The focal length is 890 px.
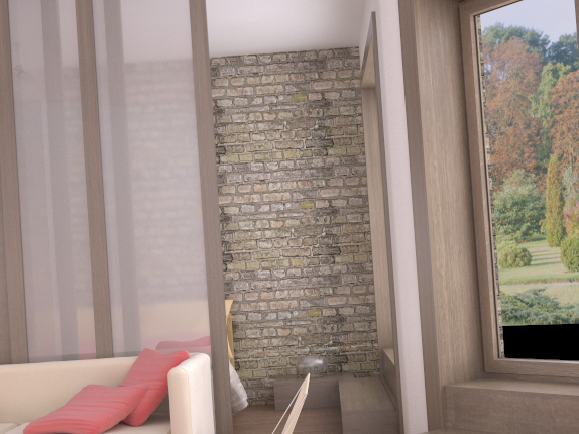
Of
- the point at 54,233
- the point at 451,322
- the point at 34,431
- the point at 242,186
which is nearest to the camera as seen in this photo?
the point at 34,431

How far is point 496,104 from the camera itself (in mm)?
5243

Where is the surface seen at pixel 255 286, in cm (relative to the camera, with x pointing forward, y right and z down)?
(826, -31, 64)

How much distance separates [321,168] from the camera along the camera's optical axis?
8302mm

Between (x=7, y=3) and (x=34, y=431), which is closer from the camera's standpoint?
(x=34, y=431)

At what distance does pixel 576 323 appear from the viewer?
482 cm

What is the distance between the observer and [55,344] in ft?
18.1

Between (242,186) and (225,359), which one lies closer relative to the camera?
(225,359)

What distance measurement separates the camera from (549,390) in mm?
4641

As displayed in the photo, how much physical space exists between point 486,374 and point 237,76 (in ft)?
13.6

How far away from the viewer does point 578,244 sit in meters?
4.81

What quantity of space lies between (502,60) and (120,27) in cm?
232

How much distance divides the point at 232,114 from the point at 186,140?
2907 mm

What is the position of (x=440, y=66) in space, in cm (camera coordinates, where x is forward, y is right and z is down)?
(532, 90, -89)

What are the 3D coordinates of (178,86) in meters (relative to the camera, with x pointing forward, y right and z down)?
(5.53, -0.68, -0.80)

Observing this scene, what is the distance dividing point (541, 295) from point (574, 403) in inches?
30.2

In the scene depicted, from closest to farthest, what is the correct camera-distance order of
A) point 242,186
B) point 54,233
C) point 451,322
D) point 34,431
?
point 34,431
point 451,322
point 54,233
point 242,186

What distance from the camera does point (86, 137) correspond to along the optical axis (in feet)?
18.1

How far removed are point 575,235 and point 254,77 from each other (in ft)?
14.0

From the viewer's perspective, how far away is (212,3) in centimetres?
679

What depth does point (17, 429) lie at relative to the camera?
487cm

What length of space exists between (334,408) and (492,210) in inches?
119
